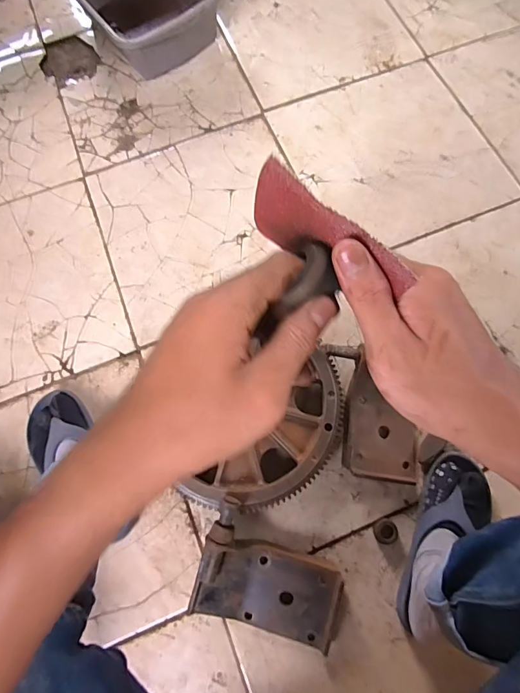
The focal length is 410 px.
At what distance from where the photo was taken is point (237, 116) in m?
0.85

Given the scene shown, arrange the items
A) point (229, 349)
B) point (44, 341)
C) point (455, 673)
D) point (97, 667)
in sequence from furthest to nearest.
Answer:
1. point (44, 341)
2. point (455, 673)
3. point (97, 667)
4. point (229, 349)

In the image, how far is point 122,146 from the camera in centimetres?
85.5

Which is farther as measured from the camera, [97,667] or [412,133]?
[412,133]

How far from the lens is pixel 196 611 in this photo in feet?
1.98

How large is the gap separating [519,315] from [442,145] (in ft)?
1.25

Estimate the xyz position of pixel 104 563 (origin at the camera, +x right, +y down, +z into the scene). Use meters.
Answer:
(-0.230, 0.320, 0.639)

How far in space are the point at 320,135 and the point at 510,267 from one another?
45.6 cm

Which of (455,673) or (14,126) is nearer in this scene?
(455,673)

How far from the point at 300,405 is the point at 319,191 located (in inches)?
16.61

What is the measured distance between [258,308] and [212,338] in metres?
0.03

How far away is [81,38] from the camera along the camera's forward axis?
0.93m

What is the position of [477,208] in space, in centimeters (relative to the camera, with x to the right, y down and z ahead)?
(42.5, -27.2, 78.3)

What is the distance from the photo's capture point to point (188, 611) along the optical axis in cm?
60.3

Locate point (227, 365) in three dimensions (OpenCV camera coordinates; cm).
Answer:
(-1.4, 0.7, 17.7)

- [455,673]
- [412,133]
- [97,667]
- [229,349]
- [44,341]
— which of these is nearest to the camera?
[229,349]

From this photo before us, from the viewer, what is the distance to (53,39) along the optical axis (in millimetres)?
934

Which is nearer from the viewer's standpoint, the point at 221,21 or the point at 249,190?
the point at 249,190

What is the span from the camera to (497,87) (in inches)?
33.55

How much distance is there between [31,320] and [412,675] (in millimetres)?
818

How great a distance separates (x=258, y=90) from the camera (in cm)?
86.5

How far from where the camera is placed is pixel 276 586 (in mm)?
615

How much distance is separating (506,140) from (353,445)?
27.81 inches
